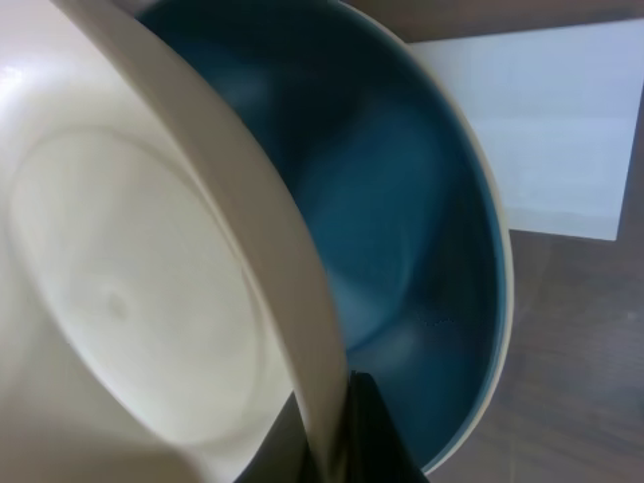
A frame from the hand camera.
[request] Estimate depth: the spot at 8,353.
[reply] 0.164 metres
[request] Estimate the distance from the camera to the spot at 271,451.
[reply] 0.065 metres
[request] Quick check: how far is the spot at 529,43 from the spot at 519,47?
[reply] 0.003 metres
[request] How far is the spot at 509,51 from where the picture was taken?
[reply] 0.161 metres
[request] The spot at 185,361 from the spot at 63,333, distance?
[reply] 0.057 metres
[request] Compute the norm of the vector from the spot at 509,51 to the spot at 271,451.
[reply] 0.161 metres
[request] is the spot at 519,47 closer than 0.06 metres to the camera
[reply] no
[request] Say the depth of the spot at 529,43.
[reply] 0.158 metres
